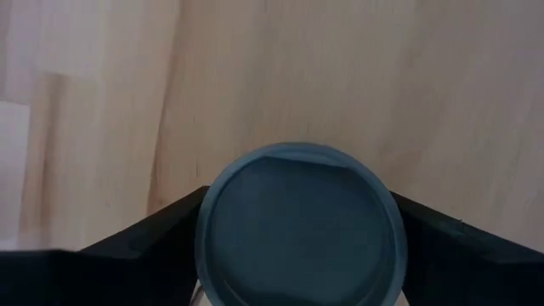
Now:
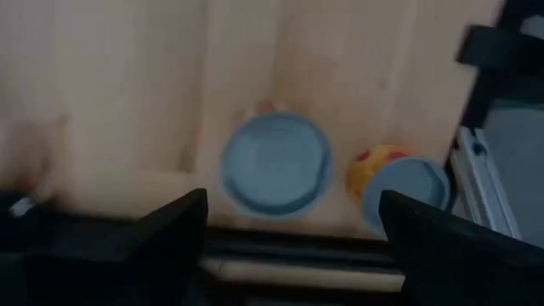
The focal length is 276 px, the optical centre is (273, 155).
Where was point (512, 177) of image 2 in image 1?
out of view
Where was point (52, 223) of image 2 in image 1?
out of view
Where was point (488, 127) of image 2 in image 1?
out of view
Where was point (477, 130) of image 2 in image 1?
out of view
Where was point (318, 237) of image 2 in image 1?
out of view
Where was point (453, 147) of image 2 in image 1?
out of view
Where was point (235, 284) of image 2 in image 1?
out of view
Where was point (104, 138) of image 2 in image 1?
out of view
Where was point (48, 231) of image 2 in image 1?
out of view
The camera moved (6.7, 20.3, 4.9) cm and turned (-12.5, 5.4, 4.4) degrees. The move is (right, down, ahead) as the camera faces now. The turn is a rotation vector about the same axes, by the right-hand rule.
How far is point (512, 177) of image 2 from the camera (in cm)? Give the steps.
Match in image 1: out of view, so can't triangulate
Depth ≈ 24.5 cm
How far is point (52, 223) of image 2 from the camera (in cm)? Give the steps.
Match in image 1: out of view, so can't triangulate
Depth ≈ 20.8 cm
